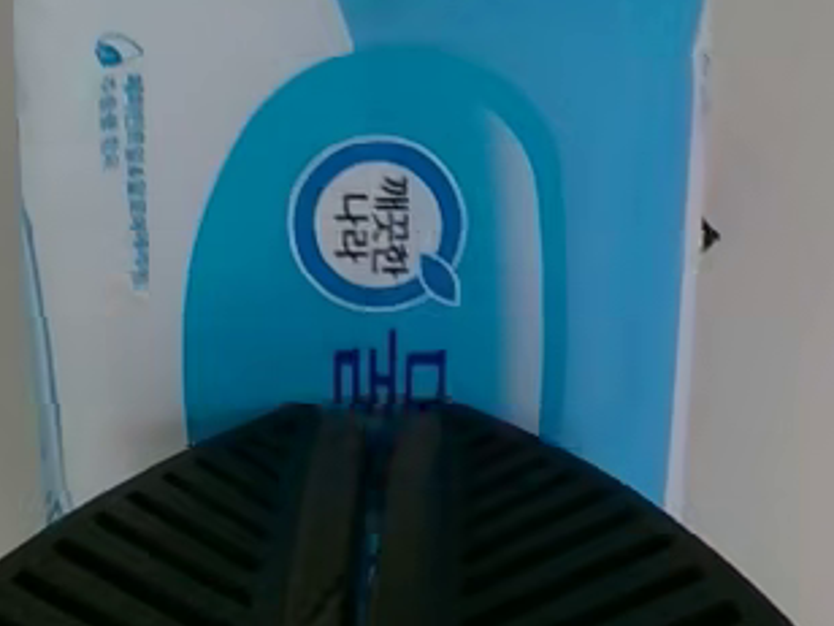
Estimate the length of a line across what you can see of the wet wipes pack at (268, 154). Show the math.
Real size ≈ 7.6 cm
Edges: (23, 154), (699, 154)
Apparent size = 699 - 23 = 676 px
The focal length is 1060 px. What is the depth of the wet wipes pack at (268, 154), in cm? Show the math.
Distance from the camera = focal length × real size / apparent size = 1060 × 7.6 / 676 = 11.9 cm
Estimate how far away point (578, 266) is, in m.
0.117
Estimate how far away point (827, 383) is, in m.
0.174
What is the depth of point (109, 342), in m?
0.119
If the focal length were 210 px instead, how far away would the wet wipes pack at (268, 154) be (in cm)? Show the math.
Distance from the camera = focal length × real size / apparent size = 210 × 7.6 / 676 = 2.4 cm
